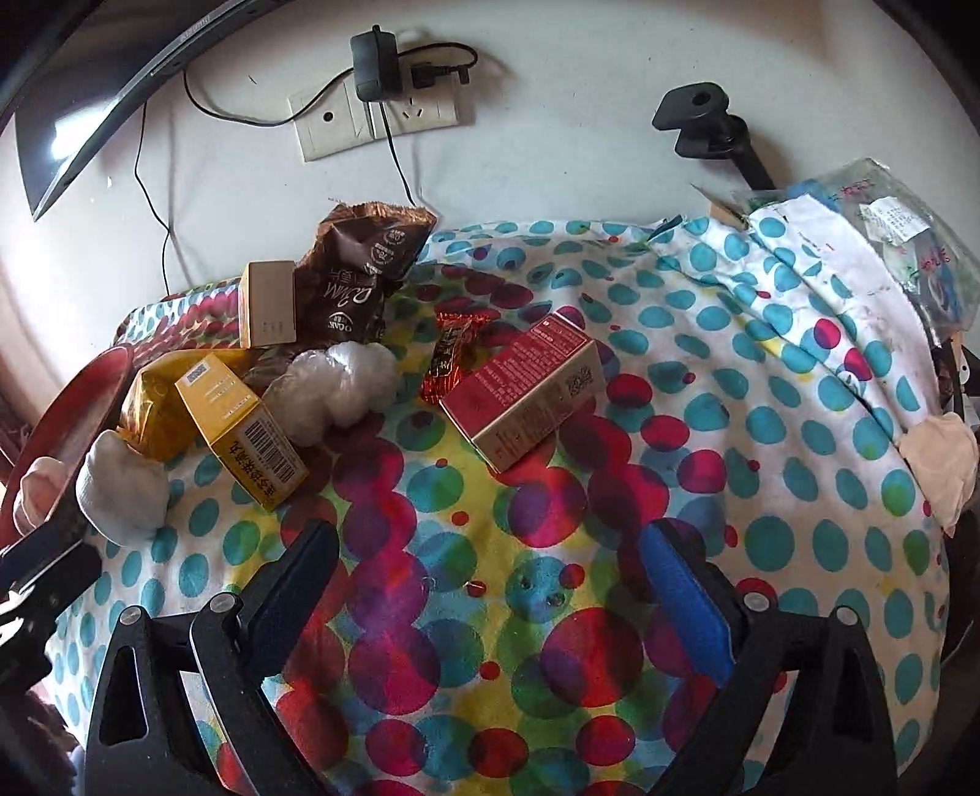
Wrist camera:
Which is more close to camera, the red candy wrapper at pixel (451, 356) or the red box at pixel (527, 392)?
the red box

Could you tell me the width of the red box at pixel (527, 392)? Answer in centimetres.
3.8cm

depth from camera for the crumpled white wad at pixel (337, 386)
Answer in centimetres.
16.9cm

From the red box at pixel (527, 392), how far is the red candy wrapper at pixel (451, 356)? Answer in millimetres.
62mm

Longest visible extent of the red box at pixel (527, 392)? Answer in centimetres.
6.2cm

